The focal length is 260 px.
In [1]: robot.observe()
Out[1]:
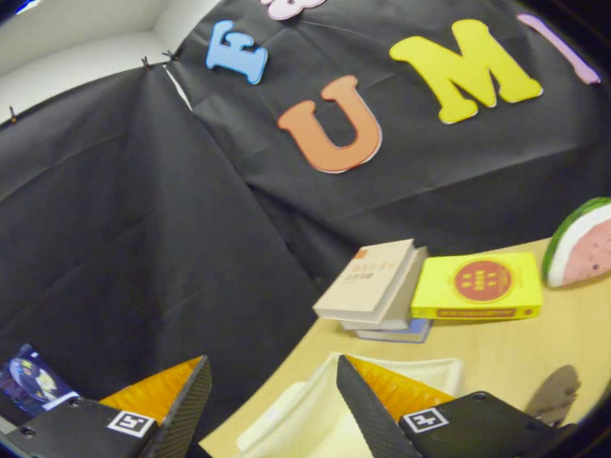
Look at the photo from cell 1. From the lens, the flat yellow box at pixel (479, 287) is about 16.6 inches away.
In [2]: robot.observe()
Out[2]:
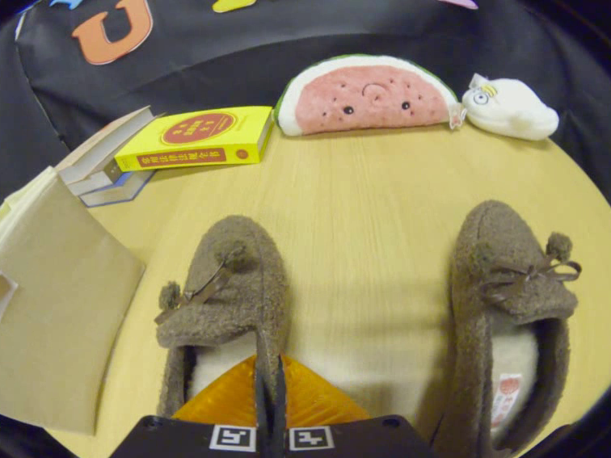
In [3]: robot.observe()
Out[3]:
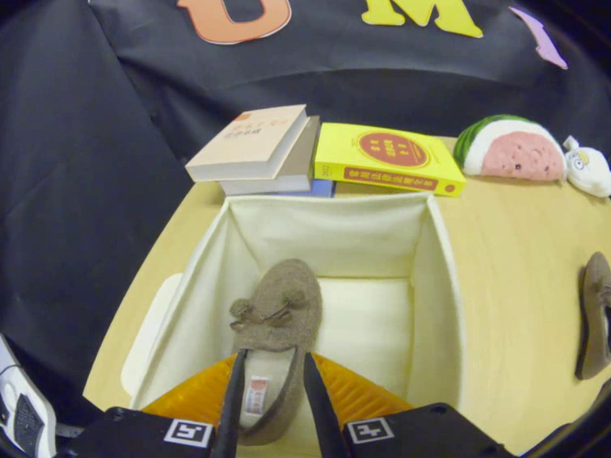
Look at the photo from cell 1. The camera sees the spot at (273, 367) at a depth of 36.9 inches.
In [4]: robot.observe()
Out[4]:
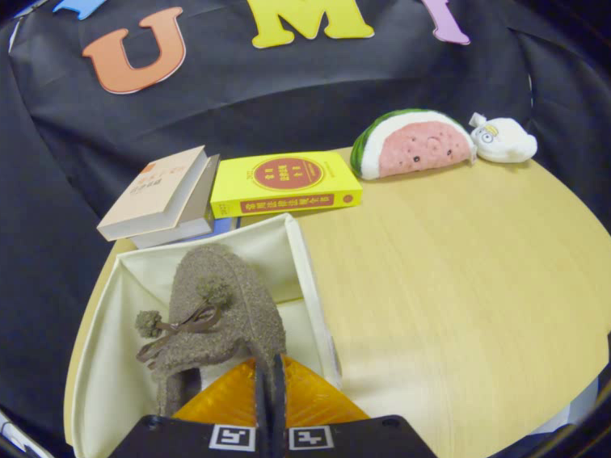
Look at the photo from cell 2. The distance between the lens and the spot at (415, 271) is 8.1 inches.
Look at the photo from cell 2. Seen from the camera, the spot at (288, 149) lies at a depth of 15.6 inches.
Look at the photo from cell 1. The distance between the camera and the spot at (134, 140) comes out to 34.4 inches.
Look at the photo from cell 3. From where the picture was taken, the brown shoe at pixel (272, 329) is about 8.7 inches away.
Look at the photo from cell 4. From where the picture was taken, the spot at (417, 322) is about 10.5 inches away.
